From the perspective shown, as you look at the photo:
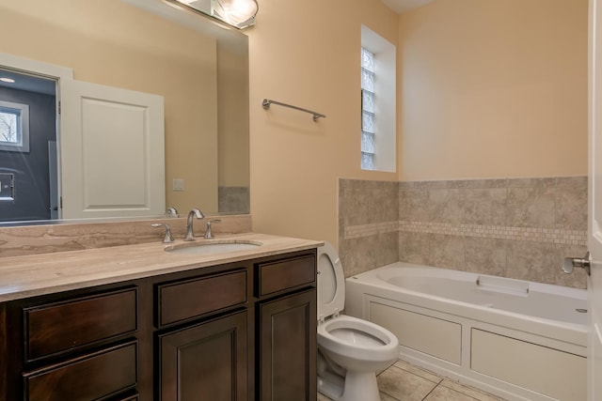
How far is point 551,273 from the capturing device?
7.45 ft

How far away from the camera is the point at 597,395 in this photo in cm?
79

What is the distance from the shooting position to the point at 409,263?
2.99 m

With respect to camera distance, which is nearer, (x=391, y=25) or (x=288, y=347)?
(x=288, y=347)

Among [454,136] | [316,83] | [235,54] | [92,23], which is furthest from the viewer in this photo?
[454,136]

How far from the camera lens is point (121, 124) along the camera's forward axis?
1417mm

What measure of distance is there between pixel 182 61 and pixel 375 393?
6.66ft

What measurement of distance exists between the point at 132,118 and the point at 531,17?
279 centimetres

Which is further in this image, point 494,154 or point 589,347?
point 494,154

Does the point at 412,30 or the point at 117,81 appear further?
the point at 412,30

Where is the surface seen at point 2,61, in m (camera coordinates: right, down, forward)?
(-1.07, -0.50, 1.12)

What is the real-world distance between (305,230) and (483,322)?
1.22 meters

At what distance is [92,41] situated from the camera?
1323mm

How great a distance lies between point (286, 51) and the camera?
2.03 metres

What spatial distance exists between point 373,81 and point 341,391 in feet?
8.92

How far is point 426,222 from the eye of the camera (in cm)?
290

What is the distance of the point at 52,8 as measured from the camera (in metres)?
1.23

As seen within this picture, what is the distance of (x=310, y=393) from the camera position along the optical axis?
1461mm

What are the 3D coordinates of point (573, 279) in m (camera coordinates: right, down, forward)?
(1.89, 0.55, 2.19)

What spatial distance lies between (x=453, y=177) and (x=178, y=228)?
2.28m

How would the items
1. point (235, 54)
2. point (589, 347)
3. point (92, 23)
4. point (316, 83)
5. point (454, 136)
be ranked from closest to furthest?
point (589, 347), point (92, 23), point (235, 54), point (316, 83), point (454, 136)

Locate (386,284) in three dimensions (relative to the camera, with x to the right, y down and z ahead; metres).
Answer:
(0.65, 0.64, 2.41)

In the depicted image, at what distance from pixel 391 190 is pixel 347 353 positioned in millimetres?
1747
